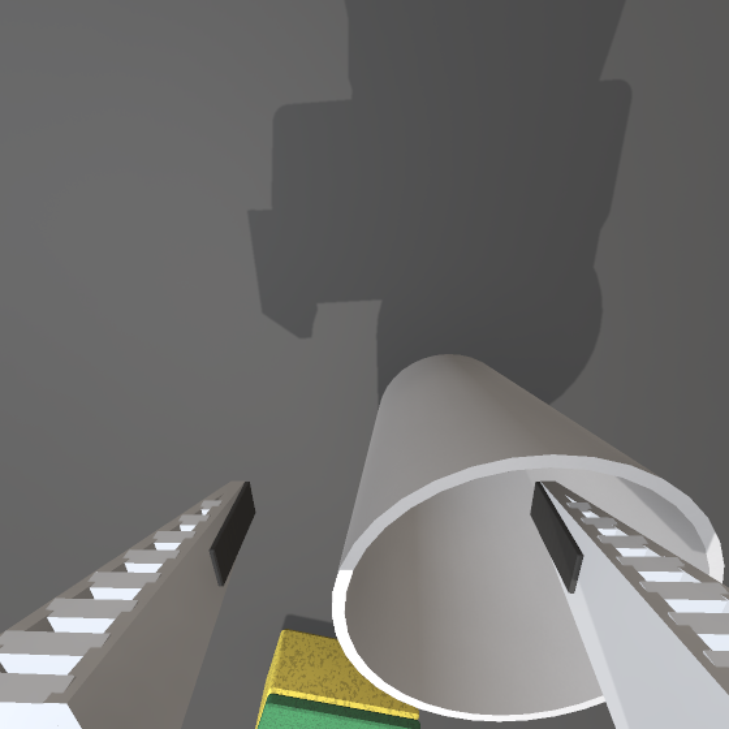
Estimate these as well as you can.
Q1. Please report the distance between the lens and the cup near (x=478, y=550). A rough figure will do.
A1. 141 millimetres

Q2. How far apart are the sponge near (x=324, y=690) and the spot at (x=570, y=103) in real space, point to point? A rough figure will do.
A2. 299 millimetres

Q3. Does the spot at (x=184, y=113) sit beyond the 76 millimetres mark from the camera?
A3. yes

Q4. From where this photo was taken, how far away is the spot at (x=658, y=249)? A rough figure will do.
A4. 143 millimetres

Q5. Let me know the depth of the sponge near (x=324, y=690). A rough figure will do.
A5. 203 millimetres

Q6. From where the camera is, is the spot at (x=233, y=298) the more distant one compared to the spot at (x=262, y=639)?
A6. no

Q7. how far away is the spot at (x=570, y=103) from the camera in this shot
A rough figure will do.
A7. 126 millimetres

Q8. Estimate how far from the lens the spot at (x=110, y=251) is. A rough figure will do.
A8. 146 millimetres

